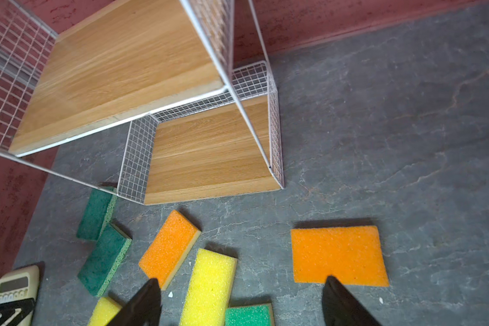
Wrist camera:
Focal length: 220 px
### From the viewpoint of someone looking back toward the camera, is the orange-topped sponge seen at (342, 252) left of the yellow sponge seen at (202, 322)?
yes

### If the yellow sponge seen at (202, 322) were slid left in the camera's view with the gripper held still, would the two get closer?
no

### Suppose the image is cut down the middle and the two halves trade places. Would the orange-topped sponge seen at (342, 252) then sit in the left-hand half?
yes

